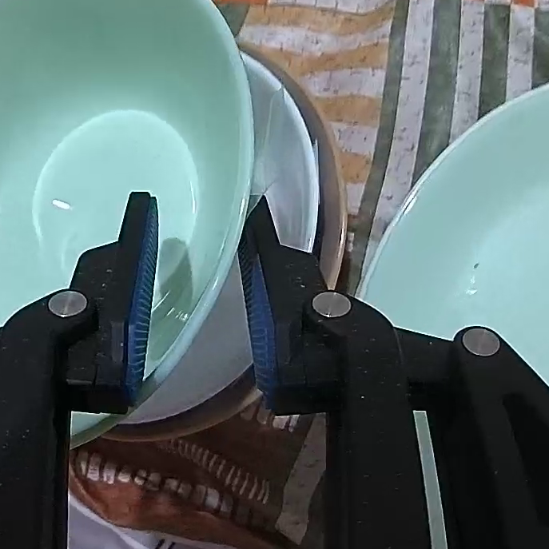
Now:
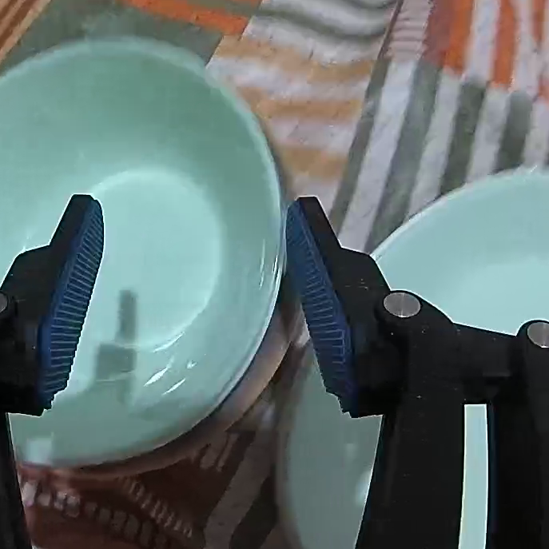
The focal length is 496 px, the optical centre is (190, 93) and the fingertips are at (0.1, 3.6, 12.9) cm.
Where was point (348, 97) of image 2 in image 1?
[374, 42]
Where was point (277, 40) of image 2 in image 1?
[301, 1]
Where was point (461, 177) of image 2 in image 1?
[498, 99]
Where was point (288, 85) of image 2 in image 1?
[317, 41]
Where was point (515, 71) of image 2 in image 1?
out of view
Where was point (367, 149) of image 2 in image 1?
[400, 87]
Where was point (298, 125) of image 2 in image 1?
[330, 76]
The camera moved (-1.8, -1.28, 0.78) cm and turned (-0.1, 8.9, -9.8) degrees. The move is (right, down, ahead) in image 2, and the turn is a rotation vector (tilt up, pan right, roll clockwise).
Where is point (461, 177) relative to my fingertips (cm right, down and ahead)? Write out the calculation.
In image 1: (498, 99)
Lens distortion: too large to triangulate
Estimated depth ≈ 17.5 cm
Right of the camera ≈ 10.8 cm
Down from the camera ≈ 3.3 cm
From the fingertips = (right, down, depth) − fingertips = (10.8, 3.3, 17.5) − (0.1, 3.6, 12.9) = (10.7, -0.3, 4.6) cm
Is that point where the fingertips would close? no
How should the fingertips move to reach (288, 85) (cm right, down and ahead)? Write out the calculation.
In image 1: (317, 41)
Lens distortion: small
Corrected for the turn = (317, 41) rotated by (0.1, -8.9, 9.8) degrees = (245, 57)
Shift in x = 245 − 288 = -43 px
Pixels from centre = 245 − 190 = 55 px
Depth = (focal length × move right − pixels from centre × move ahead) ÷ shift = (496 × (-1.8) − 55 × 0.78) ÷ (-43) = (-892.8 − 42.9) ÷ (-43) = -935.7 ÷ (-43) = 21.8 cm
Right of the camera = (x − centre x) × depth ÷ focal length = (288 − 190) × 21.8 ÷ 496 = 4.3 cm
Down from the camera = (y − centre y) × depth ÷ focal length = (85 − 93) × 21.8 ÷ 496 = -0.4 cm
From the fingertips = (right, down, depth) − fingertips = (4.3, -0.4, 21.8) − (0.1, 3.6, 12.9) = (4.2, -4.0, 8.9) cm
Is that point where the fingertips would close? no
